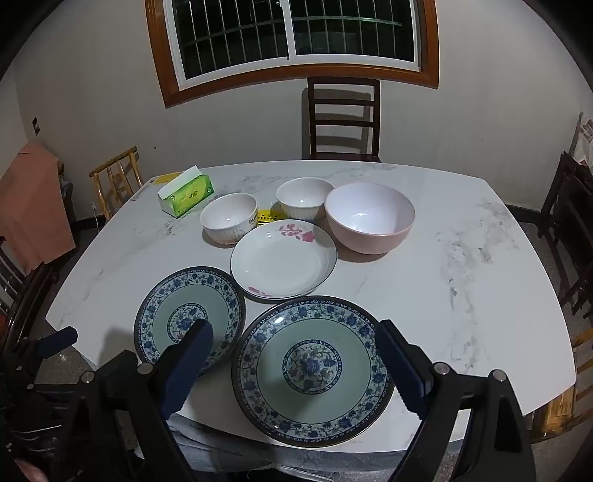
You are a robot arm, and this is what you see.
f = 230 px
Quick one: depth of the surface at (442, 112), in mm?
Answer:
870 millimeters.
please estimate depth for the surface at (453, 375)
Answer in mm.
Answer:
60 millimeters.
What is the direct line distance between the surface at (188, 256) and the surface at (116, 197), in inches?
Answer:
53.0 inches.
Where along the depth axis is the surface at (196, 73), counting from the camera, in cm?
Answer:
87.7 centimeters.
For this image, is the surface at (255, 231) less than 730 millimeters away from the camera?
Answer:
Yes.
